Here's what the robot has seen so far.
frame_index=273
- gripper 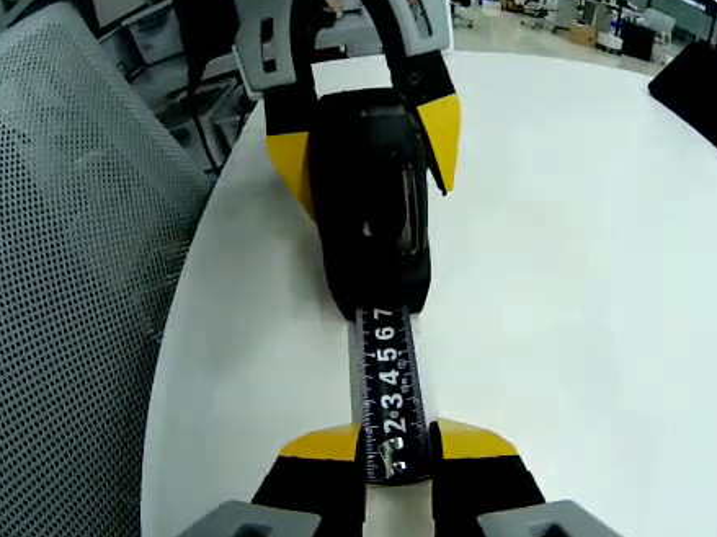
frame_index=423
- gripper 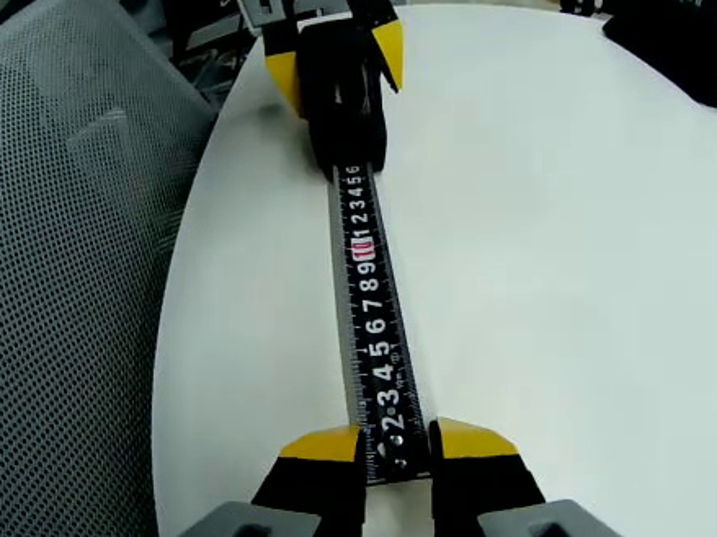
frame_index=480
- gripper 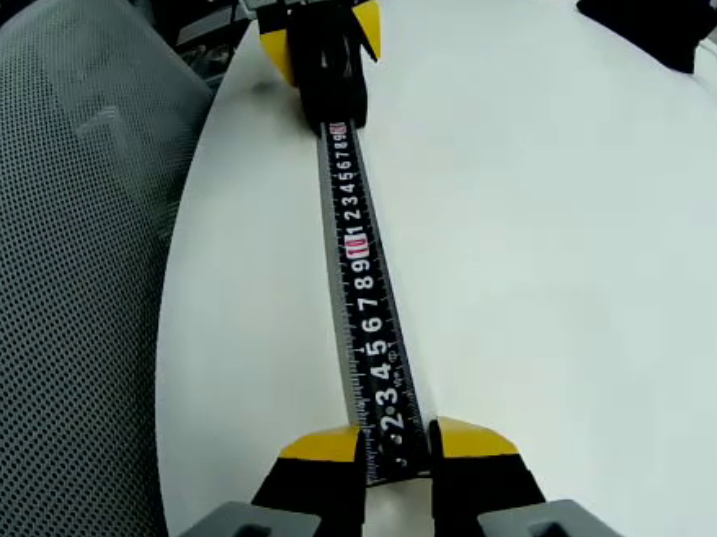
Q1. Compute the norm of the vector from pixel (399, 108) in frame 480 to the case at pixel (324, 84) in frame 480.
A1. Roughly 6.6 cm.

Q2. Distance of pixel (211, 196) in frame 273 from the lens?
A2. Roughly 24.1 cm.

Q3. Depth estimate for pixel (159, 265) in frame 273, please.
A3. Roughly 20.7 cm.

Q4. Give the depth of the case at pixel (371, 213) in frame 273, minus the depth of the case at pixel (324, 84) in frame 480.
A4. -7.6 cm.

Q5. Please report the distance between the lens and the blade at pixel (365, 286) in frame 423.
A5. Roughly 15.0 cm.

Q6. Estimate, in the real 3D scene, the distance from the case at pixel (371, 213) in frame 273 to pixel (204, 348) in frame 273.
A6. Roughly 10.8 cm.

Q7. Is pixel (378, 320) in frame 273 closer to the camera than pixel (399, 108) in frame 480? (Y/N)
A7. Y.

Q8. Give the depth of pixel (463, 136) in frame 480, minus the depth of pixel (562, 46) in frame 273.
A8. -253.8 cm.

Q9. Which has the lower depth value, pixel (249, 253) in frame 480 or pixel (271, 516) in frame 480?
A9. Pixel (271, 516) in frame 480.

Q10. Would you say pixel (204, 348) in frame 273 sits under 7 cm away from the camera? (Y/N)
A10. N.

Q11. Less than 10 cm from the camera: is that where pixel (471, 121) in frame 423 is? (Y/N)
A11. N.

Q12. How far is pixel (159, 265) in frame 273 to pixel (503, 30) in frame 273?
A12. Roughly 437.6 cm.

